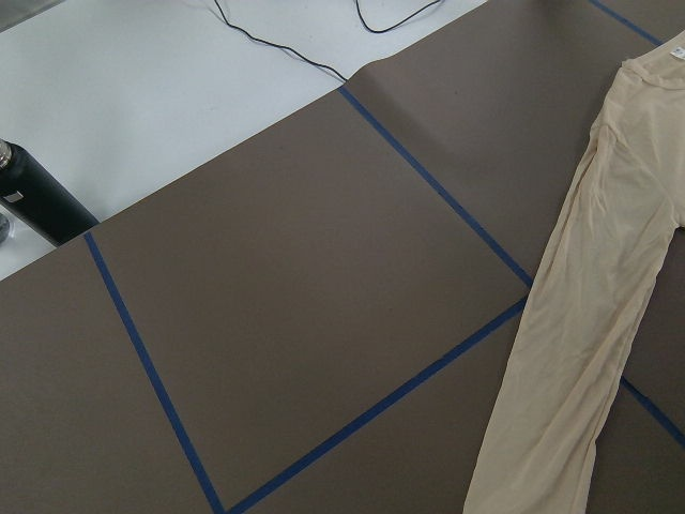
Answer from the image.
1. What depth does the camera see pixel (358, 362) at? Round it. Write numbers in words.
fifty-three centimetres
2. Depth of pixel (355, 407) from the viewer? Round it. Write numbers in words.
fifty-one centimetres
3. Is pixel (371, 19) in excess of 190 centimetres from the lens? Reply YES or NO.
NO
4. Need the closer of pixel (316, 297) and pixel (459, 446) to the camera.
pixel (459, 446)
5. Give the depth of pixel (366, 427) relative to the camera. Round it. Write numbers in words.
fifty centimetres
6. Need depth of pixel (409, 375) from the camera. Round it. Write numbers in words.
fifty-two centimetres
